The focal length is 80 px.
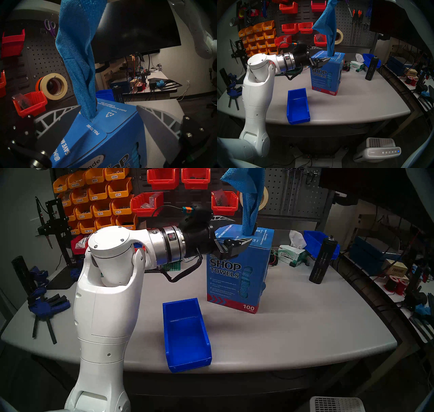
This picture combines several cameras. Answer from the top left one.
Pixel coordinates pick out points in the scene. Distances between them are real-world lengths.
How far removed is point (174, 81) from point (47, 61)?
1041mm

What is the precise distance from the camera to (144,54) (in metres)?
2.002

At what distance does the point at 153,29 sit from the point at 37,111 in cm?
68.8

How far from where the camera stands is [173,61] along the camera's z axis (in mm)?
1806

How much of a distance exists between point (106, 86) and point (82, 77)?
948 mm

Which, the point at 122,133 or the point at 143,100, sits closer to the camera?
the point at 122,133

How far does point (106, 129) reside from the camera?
0.128m

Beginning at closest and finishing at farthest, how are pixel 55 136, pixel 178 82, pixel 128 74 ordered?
pixel 55 136, pixel 128 74, pixel 178 82

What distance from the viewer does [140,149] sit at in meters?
0.158

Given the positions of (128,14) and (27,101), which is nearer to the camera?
(27,101)

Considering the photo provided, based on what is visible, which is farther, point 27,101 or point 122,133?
point 27,101

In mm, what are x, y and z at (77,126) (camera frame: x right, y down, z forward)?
(-60, 82, 153)

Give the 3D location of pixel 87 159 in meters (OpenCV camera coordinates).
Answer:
(-0.026, 0.094, 0.087)

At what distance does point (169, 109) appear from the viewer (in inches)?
18.48

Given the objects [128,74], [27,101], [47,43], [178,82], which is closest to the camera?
[27,101]

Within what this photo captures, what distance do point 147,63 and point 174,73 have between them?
2.380ft

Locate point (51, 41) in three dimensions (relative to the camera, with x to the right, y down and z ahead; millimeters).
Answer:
(-345, -258, 441)

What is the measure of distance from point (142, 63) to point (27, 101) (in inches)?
90.33

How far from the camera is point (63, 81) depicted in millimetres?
364

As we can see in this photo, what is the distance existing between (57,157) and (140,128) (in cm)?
14.9

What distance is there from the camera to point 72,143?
0.365 feet

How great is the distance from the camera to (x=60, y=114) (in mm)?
78

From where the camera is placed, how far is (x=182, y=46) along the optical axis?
1609 millimetres
